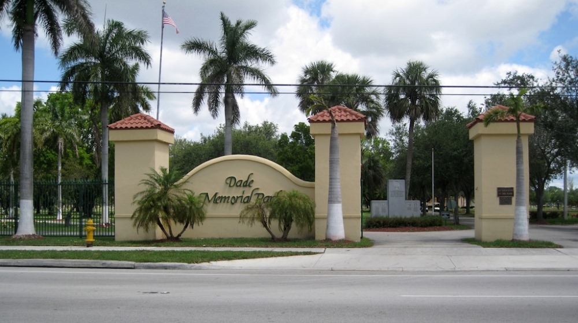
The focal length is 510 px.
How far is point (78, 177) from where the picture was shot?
126ft

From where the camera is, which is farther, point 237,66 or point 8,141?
point 8,141

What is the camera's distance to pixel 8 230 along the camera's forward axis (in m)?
23.3

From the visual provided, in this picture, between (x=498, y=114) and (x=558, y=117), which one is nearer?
(x=498, y=114)

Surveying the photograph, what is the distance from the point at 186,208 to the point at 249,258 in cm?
411

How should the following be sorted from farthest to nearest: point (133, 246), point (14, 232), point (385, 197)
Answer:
point (385, 197)
point (14, 232)
point (133, 246)

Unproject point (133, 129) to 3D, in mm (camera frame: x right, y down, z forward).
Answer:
(-6035, -1243, 19922)

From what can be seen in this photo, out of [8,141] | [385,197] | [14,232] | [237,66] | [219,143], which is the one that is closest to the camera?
[14,232]

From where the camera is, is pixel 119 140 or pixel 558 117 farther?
pixel 558 117

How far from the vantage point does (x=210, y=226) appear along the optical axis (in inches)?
811

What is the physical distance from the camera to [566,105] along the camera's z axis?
3203 cm

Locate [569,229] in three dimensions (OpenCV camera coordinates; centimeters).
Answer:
(1637, 397, 3006)

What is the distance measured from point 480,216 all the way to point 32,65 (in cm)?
1852

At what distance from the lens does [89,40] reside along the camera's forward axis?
20.6 meters

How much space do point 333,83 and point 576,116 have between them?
15.3 metres

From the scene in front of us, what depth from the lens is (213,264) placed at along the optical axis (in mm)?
14305

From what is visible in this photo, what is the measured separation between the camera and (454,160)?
113 ft

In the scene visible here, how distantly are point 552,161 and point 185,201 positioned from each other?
29585 millimetres

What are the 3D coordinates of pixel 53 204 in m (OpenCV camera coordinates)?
(-10.73, 1.94, 23.42)

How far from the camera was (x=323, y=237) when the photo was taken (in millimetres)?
19297

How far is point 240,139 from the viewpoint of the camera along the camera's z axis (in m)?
51.6

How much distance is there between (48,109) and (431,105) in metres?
30.9

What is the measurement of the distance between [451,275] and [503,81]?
2910cm
